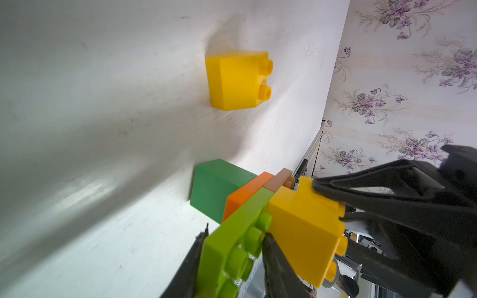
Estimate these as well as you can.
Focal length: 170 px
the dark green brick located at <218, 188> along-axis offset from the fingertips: 0.035m
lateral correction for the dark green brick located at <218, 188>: left
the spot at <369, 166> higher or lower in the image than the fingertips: higher
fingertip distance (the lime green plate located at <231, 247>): 0.032m
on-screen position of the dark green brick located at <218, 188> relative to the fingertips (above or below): above
